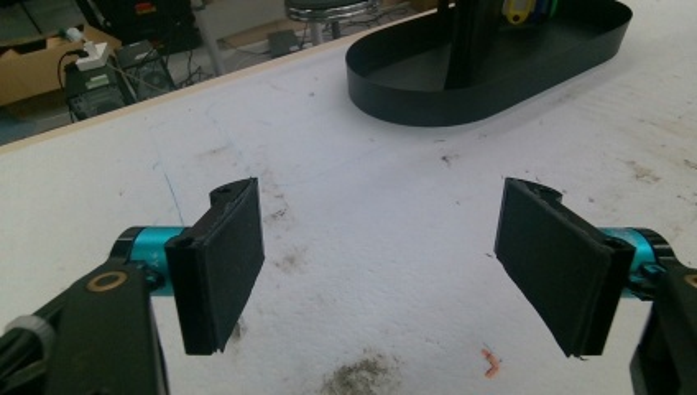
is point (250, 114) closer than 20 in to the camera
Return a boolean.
True
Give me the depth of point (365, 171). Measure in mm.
245
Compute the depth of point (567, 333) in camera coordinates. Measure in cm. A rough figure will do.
8
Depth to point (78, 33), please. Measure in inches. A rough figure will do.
76
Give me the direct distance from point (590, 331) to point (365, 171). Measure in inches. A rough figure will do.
7
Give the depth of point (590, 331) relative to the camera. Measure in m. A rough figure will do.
0.07
